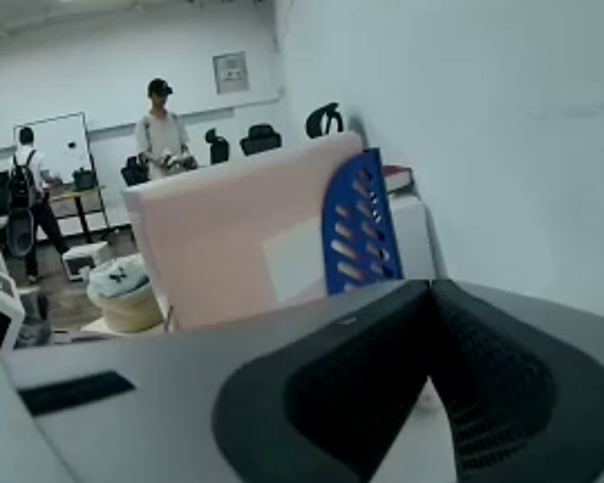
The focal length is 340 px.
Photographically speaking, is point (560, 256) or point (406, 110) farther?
point (406, 110)

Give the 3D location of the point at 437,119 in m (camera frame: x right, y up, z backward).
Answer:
(0.302, 0.272, -0.703)

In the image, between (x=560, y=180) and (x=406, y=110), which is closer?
(x=560, y=180)

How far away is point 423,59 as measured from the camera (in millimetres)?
669

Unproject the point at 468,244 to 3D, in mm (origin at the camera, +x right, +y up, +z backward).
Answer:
(378, -26, -748)

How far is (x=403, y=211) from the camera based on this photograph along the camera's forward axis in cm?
89.8

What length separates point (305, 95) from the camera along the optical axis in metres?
2.632

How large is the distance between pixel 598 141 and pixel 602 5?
0.588ft

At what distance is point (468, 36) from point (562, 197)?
0.345 meters

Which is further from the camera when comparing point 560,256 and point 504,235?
point 504,235

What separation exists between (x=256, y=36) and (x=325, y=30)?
356.8cm

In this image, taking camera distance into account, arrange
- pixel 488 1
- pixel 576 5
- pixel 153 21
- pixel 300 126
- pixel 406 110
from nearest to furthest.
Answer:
1. pixel 576 5
2. pixel 488 1
3. pixel 406 110
4. pixel 300 126
5. pixel 153 21

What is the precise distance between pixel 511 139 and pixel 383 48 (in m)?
0.592

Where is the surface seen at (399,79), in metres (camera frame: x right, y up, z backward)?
(0.249, 0.439, -0.835)

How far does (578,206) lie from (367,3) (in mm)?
917

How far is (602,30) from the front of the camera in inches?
8.91

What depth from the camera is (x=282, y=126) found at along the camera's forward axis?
16.328 feet

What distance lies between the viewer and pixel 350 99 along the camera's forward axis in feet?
4.578

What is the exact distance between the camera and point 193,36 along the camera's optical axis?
4347 mm

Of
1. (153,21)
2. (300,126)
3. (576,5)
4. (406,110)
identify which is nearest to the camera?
(576,5)

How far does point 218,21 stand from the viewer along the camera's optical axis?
4.318 metres

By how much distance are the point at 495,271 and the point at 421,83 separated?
1.577ft

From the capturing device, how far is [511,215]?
550 mm
